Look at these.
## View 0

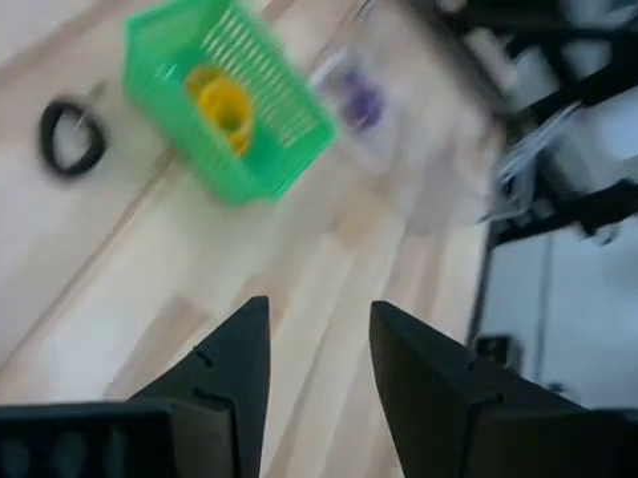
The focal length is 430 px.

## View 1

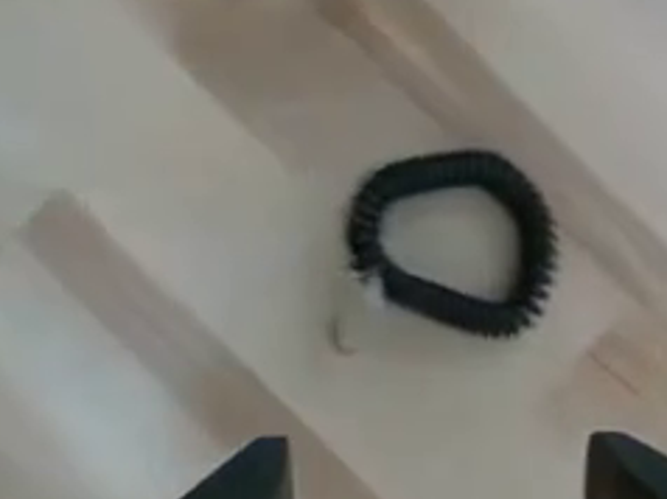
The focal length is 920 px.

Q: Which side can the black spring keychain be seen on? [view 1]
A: Right.
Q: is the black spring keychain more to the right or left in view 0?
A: Left.
